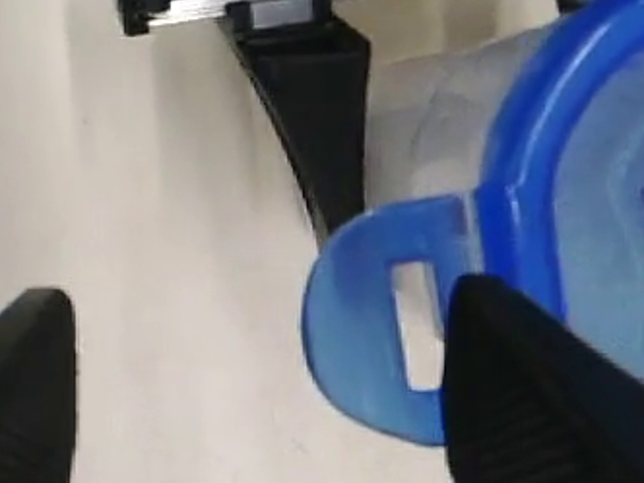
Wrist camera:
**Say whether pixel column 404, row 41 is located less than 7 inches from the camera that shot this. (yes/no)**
no

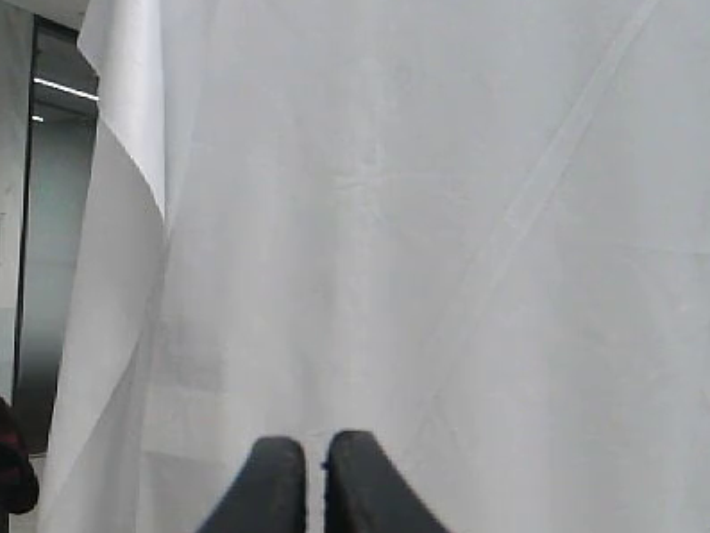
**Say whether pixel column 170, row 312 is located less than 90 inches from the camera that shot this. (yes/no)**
yes

